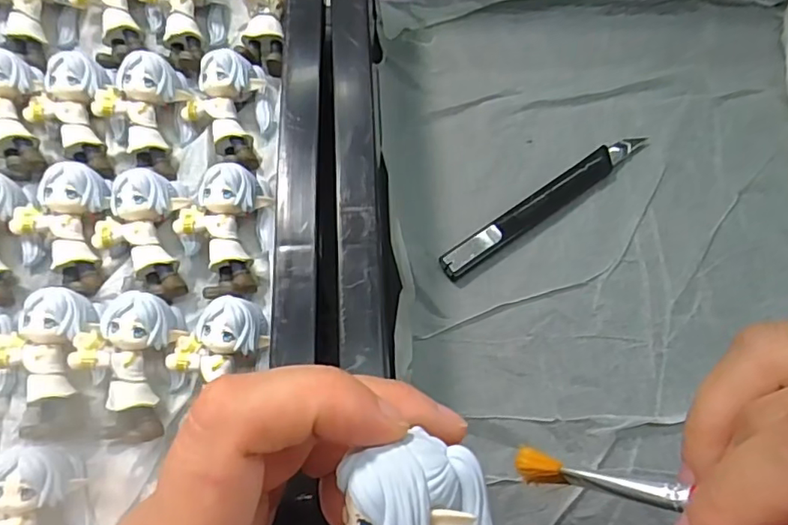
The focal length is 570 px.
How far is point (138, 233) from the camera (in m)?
0.26
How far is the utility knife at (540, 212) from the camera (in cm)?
31.6
